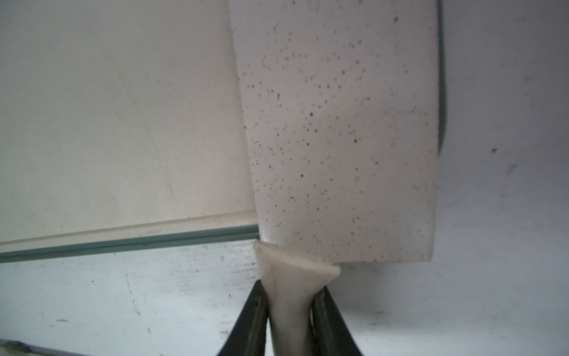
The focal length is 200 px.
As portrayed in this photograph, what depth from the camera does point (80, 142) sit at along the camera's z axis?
99mm

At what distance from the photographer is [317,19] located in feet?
0.21

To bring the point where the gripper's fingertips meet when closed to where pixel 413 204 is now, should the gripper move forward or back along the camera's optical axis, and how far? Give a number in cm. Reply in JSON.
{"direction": "back", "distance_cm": 2.7}

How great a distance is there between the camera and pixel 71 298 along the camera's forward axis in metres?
0.13

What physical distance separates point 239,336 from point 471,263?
95mm

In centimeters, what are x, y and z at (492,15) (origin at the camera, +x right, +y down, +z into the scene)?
(6.8, -4.9, 6.5)

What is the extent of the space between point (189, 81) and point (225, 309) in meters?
0.11

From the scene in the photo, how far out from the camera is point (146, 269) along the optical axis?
0.11 m

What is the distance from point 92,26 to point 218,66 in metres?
0.06

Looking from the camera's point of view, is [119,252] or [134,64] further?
[119,252]

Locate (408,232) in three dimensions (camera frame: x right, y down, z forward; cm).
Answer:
(4.4, 1.8, 7.0)

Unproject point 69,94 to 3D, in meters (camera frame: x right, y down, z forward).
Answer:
(-0.103, -0.037, 0.095)

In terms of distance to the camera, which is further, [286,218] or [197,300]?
[197,300]

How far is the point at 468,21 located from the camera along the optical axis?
0.07 metres

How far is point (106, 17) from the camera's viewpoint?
0.278 ft

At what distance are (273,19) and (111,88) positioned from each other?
8.0cm

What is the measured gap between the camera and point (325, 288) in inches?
3.33

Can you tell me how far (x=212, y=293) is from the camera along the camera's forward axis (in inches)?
4.28

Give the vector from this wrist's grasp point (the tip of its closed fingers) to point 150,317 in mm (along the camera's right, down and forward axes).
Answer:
(-82, 28, 25)

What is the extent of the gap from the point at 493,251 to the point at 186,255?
0.14 m

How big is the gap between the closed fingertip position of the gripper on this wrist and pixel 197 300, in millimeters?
53

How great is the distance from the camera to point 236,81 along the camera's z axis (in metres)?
0.08

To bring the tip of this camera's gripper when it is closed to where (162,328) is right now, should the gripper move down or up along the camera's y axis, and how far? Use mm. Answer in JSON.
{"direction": "down", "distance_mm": 35}

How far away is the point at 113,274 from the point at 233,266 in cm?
7.7
